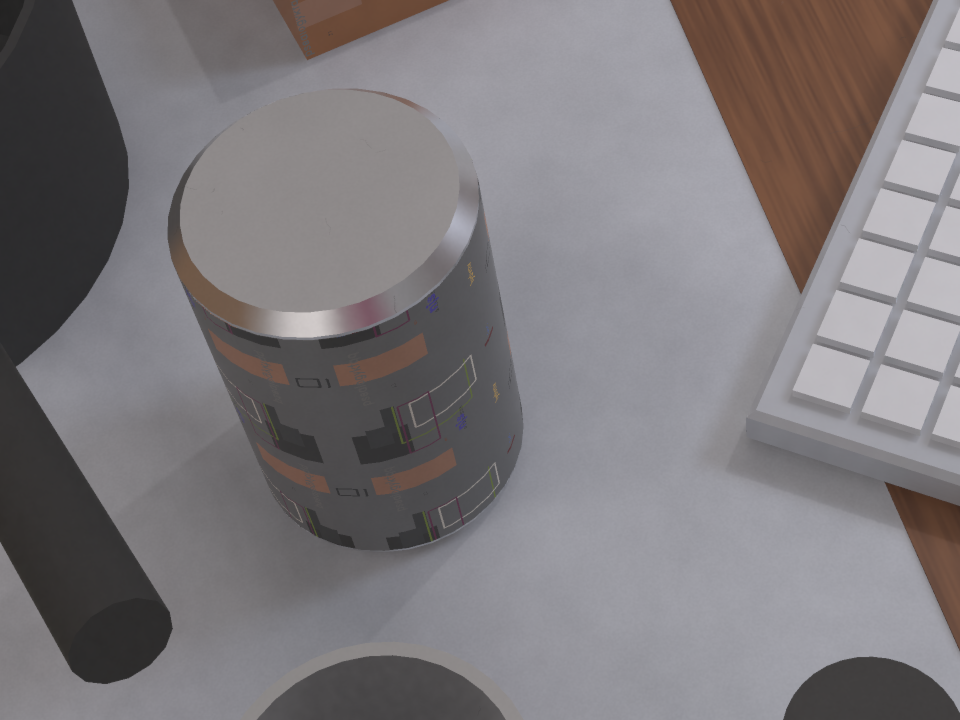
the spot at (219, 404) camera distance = 53.7 centimeters
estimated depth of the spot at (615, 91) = 58.5 centimeters
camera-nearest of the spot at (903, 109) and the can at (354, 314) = the can at (354, 314)
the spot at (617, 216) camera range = 55.8 centimeters
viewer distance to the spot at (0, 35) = 62.7 centimeters
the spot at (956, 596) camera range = 47.5 centimeters
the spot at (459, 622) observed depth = 48.9 centimeters
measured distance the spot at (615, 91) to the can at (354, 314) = 20.0 centimeters
